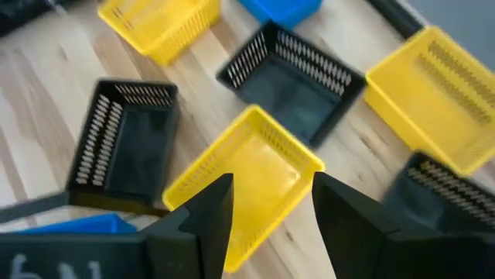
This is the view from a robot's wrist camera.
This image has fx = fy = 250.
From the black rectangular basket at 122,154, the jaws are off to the right as seen in the photo.
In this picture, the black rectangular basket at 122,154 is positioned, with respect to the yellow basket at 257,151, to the left.
